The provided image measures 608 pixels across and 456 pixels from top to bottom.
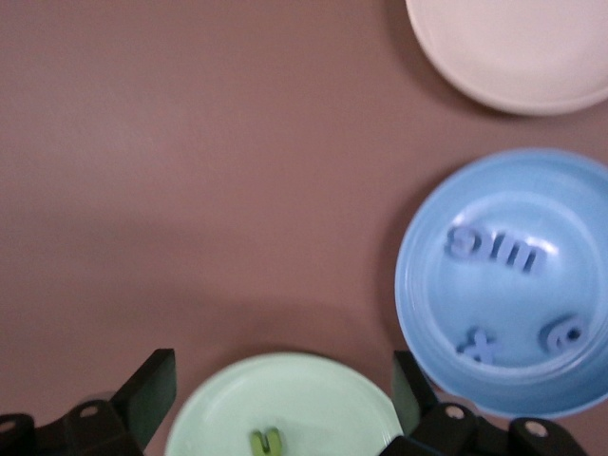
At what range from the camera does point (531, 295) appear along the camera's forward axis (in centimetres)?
28.6

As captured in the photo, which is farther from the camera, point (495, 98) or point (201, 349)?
point (201, 349)

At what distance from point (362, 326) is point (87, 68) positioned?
0.310 m

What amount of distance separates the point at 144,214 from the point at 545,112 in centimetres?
31.9

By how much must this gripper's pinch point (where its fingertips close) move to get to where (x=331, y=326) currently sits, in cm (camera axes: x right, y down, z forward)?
(3.0, 1.5, 13.6)

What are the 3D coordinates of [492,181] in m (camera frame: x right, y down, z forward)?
(0.139, -0.037, 0.273)

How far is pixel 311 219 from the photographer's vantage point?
0.298m

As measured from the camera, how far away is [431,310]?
0.947ft

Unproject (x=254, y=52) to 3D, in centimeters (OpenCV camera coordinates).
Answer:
(-4.3, -14.5, 29.5)

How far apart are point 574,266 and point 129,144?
0.367 m

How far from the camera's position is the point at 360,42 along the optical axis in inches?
11.46

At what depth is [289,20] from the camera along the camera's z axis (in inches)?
11.53

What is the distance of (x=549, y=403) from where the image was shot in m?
0.272

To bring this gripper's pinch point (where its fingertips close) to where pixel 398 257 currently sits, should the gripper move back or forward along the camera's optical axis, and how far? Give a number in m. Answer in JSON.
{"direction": "forward", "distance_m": 0.103}

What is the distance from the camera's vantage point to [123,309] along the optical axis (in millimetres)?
308

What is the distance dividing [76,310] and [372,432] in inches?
10.53

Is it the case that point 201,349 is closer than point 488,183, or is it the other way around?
point 488,183

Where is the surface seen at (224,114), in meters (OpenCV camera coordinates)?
(-0.067, -0.095, 0.298)

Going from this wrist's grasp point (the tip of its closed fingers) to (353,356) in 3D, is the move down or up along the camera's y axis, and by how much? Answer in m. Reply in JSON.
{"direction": "down", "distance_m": 0.040}

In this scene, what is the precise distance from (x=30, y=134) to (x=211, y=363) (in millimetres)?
244

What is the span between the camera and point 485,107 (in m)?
0.288

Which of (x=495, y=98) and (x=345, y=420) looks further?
(x=345, y=420)

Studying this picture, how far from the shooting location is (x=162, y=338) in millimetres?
307

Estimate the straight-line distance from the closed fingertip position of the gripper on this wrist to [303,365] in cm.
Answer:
13.9

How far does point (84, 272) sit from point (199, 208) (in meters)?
0.114
